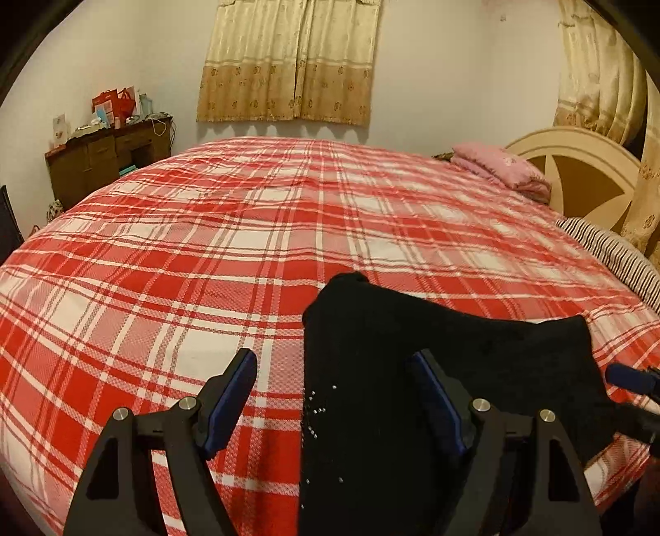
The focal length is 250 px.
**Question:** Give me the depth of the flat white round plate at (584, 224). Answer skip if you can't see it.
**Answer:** skip

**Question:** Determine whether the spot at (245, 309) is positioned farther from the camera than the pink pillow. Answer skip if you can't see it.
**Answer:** No

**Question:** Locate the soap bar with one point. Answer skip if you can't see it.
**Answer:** skip

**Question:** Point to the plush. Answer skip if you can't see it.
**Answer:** skip

